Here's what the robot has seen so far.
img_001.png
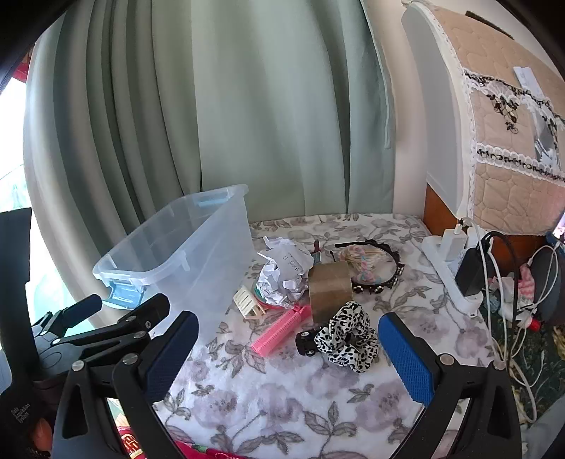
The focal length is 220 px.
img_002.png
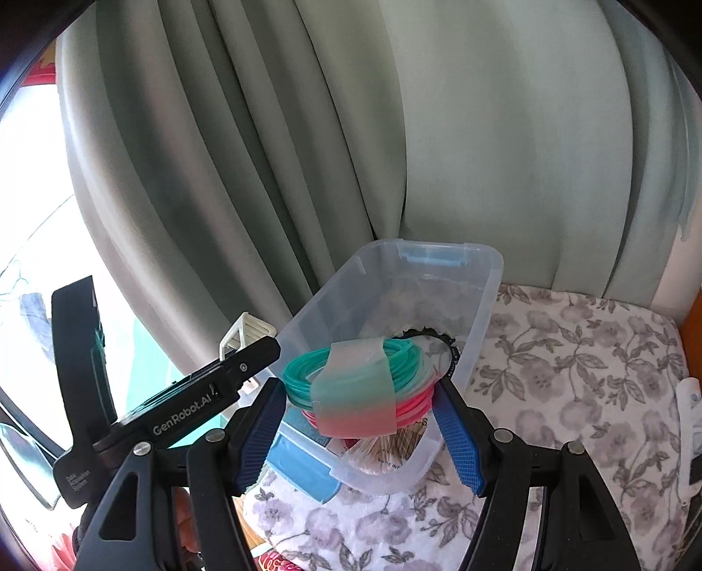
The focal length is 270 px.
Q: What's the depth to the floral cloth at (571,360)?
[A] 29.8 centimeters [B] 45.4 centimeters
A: [A] 29.8 centimeters
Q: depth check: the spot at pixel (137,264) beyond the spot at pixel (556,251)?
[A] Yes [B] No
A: [B] No
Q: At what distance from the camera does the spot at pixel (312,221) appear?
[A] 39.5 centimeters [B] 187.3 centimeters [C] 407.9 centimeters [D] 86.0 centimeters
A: [A] 39.5 centimeters
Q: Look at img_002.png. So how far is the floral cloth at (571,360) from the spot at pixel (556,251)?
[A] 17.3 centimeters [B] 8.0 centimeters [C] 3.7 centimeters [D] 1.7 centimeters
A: [A] 17.3 centimeters
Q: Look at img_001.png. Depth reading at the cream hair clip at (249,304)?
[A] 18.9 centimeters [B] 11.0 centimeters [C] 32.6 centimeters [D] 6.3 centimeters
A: [C] 32.6 centimeters
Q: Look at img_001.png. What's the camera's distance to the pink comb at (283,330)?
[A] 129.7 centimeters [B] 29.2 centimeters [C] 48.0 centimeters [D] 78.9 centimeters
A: [B] 29.2 centimeters
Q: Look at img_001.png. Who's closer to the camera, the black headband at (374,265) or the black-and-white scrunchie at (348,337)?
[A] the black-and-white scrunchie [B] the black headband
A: [A] the black-and-white scrunchie
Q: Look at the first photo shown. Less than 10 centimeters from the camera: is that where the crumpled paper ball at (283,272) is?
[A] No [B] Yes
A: [A] No
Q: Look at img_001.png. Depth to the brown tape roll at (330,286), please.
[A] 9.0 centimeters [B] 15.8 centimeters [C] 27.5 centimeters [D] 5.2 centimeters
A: [C] 27.5 centimeters
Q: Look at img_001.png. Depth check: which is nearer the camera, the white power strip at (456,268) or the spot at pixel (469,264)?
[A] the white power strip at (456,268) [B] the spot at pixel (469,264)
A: [B] the spot at pixel (469,264)
